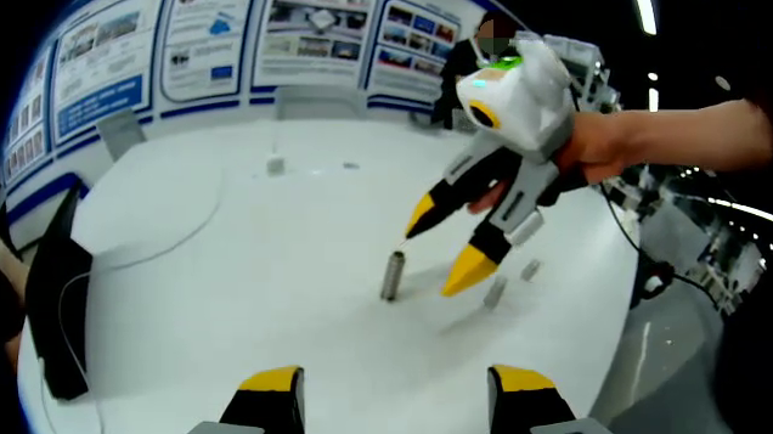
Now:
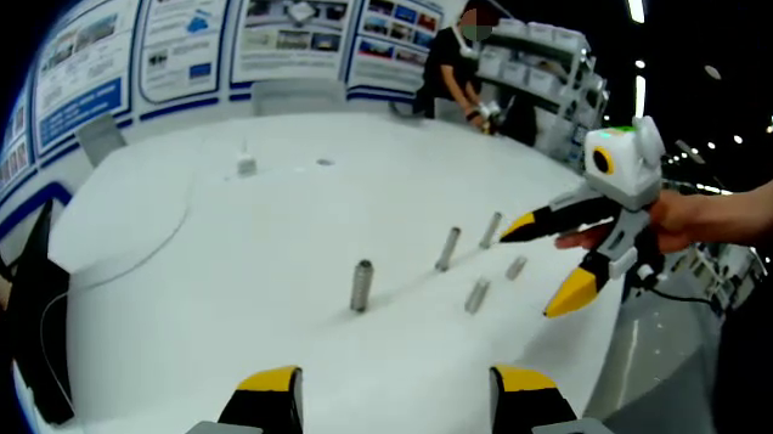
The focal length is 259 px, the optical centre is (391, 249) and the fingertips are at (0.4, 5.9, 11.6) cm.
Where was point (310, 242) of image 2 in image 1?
[340, 237]
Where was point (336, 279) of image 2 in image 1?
[360, 272]
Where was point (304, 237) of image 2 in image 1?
[334, 233]
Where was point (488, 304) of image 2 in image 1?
[504, 301]
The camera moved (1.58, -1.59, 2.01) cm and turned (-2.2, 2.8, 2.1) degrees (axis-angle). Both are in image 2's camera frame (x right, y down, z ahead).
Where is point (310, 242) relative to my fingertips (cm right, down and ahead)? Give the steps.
Match in image 1: (340, 237)
Lens distortion: too large to triangulate
Depth ≈ 30.4 cm
Right of the camera ≈ -9.9 cm
Down from the camera ≈ -0.8 cm
Offset = (right, down, depth) - fingertips = (-9.9, -0.8, 30.4) - (0.4, 5.9, 11.6) = (-10.3, -6.7, 18.8) cm
If I closed now, would that point be between the fingertips? no
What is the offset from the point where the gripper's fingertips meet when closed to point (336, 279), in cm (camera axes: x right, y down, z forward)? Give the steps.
Match in image 1: (360, 272)
Lens distortion: small
Without the rotation = (360, 272) rotated by (2.2, -2.8, -2.1) degrees = (348, 263)
Parallax in y = 263 - 279 = -16 px
Pixels from centre = 263 - 249 = 14 px
Depth = (focal length · move down - pixels from centre · move ahead) / parallax = (259 · (-1.59) - 14 · 2.01) / (-16) = (-411.81 - 28.14) / (-16) = -439.95 / (-16) = 27.5 cm
Right of the camera ≈ -6.1 cm
Down from the camera ≈ 3.2 cm
Offset = (right, down, depth) - fingertips = (-6.1, 3.2, 27.5) - (0.4, 5.9, 11.6) = (-6.5, -2.7, 15.9) cm
If I closed now, would that point be between the fingertips? no
